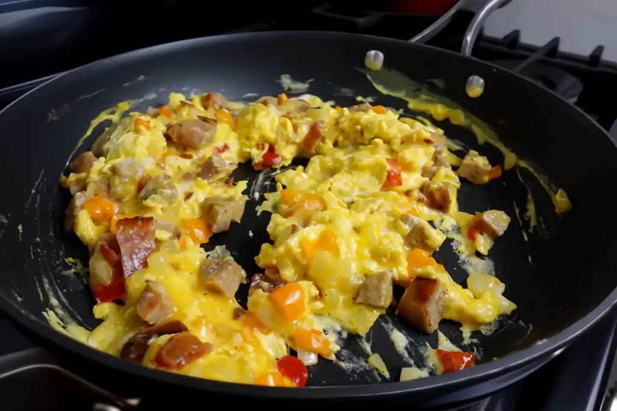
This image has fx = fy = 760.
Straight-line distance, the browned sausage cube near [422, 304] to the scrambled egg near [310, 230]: 6.1 cm.
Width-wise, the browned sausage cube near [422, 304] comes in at 1.9 cm.
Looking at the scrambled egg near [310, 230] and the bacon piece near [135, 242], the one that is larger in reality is the scrambled egg.
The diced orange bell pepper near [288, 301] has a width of 1.5 cm.
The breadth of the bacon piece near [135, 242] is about 1.7 cm.
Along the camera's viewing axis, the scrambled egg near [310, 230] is 34.6 cm out.
